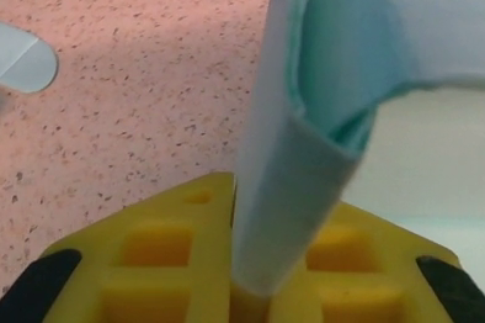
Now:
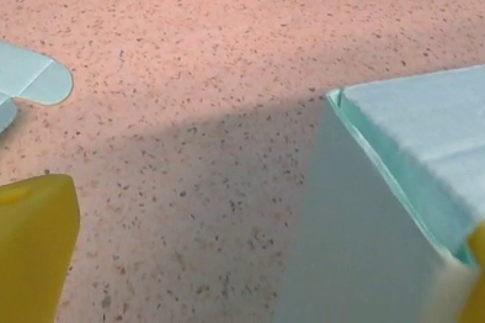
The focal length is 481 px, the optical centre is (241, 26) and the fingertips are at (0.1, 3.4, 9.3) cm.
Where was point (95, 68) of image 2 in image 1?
[84, 49]
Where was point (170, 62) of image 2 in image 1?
[170, 43]
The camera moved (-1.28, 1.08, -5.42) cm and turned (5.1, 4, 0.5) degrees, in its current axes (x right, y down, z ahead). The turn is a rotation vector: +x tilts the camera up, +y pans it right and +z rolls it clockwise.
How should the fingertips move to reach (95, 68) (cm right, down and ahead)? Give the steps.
Match in image 1: (84, 49)
Lens distortion: small
Without the rotation = (84, 49) rotated by (-5.1, -4, -0.5) degrees = (45, 95)
Parallax in x = 45 − 95 = -50 px
Pixels from centre = 45 − 241 = -196 px
Depth = (focal length × move right − pixels from centre × move ahead) ÷ parallax = (481 × (-1.28) − (-196) × (-5.42)) ÷ (-50) = (-615.68 − 1062.32) ÷ (-50) = -1678 ÷ (-50) = 33.6 cm
Right of the camera = (x − centre x) × depth ÷ focal length = (95 − 241) × 33.6 ÷ 481 = -10.2 cm
Down from the camera = (y − centre y) × depth ÷ focal length = (68 − 26) × 33.6 ÷ 481 = 2.9 cm
From the fingertips = (right, down, depth) − fingertips = (-10.2, 2.9, 33.6) − (0.1, 3.4, 9.3) = (-10.3, -0.5, 24.3) cm
If I closed now, would that point be between the fingertips? no
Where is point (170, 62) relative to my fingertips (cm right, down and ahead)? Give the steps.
Match in image 1: (170, 43)
Lens distortion: small
Without the rotation = (170, 43) rotated by (-5.1, -4, -0.5) degrees = (135, 87)
Parallax in x = 135 − 170 = -35 px
Pixels from centre = 135 − 241 = -106 px
Depth = (focal length × move right − pixels from centre × move ahead) ÷ parallax = (481 × (-1.28) − (-106) × (-5.42)) ÷ (-35) = (-615.68 − 574.52) ÷ (-35) = -1190.2 ÷ (-35) = 34.0 cm
Right of the camera = (x − centre x) × depth ÷ focal length = (170 − 241) × 34.0 ÷ 481 = -5.0 cm
Down from the camera = (y − centre y) × depth ÷ focal length = (62 − 26) × 34.0 ÷ 481 = 2.5 cm
From the fingertips = (right, down, depth) − fingertips = (-5.0, 2.5, 34.0) − (0.1, 3.4, 9.3) = (-5.1, -0.9, 24.7) cm
If I closed now, would that point be between the fingertips? no
